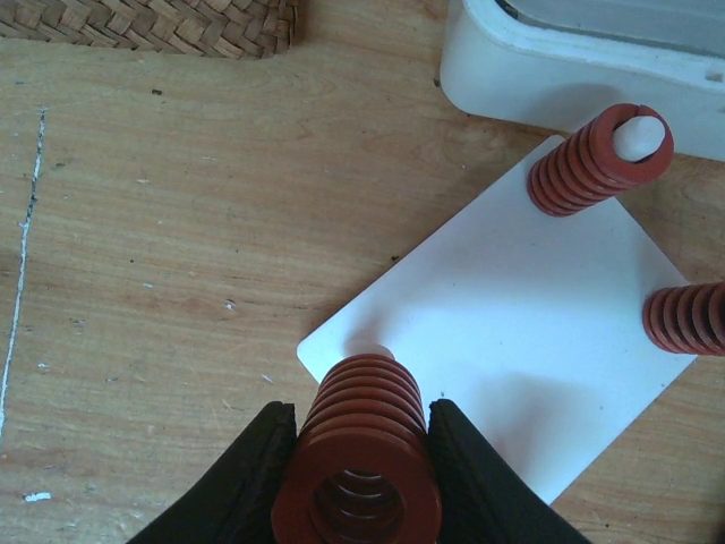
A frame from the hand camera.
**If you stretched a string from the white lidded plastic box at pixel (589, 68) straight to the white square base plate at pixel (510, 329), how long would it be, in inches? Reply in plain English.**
Somewhere around 4.2 inches.

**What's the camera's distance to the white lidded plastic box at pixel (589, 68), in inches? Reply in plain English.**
Looks like 6.3 inches.

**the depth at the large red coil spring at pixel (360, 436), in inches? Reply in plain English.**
Roughly 3.0 inches from the viewpoint.

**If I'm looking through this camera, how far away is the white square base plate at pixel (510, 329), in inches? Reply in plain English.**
The camera is 7.6 inches from the white square base plate at pixel (510, 329).

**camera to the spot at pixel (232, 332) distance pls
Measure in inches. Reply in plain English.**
Approximately 7.8 inches.

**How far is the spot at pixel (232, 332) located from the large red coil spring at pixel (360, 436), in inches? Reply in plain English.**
Best guess: 5.3 inches.

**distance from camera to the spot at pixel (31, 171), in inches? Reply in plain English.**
About 7.9 inches from the camera.

